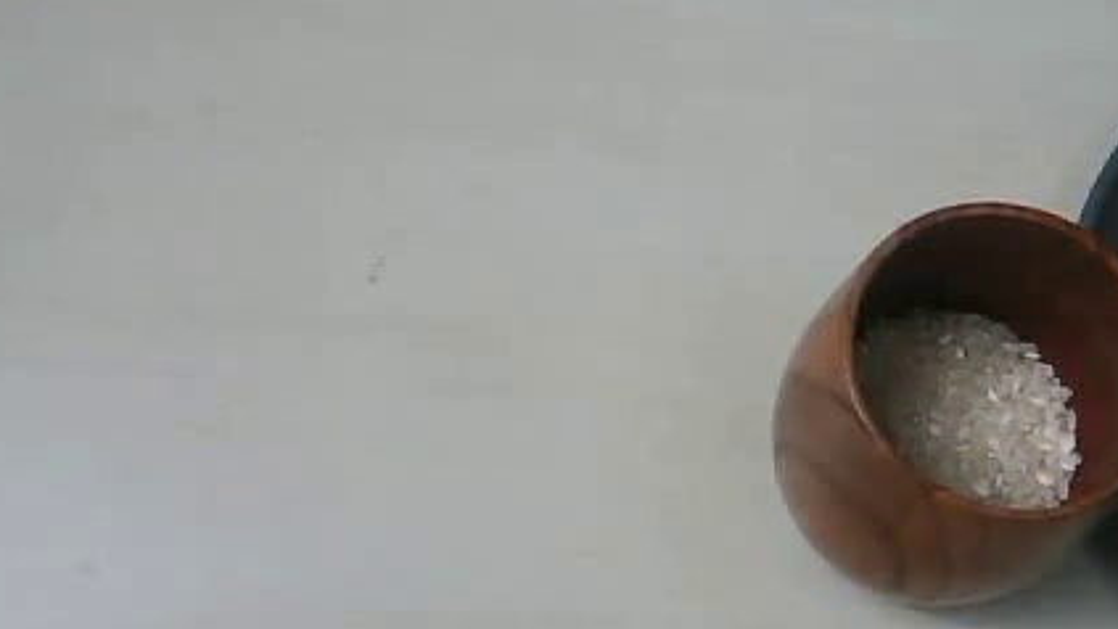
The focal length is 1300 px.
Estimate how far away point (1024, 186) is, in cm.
35.7
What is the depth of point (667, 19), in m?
0.360
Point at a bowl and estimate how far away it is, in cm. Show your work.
Pixel: (931, 548)
Endpoints: (824, 557), (1111, 250)
Apparent span = √((1111 - 824)² + (557 - 250)²) = 420 px
Actual span ≈ 8.7 cm
Depth = focal length × actual span / apparent span = 1300 × 8.7 / 420 = 26.9 cm
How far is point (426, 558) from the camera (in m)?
0.298
